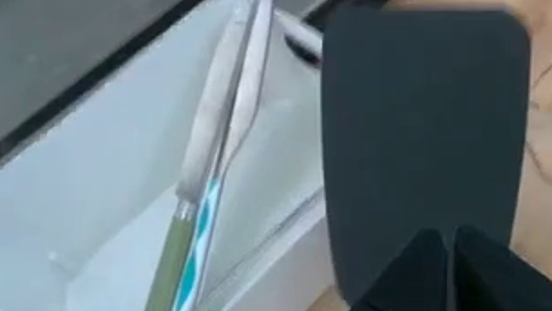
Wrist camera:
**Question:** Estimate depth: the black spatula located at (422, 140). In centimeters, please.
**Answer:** 20.3 cm.

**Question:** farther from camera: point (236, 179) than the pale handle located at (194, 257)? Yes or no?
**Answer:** Yes.

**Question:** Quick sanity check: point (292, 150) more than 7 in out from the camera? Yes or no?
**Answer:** Yes.

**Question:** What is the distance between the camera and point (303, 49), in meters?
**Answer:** 0.310 m.

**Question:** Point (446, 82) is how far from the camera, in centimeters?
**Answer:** 19.8 cm.

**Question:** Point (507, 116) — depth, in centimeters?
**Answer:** 18.8 cm.

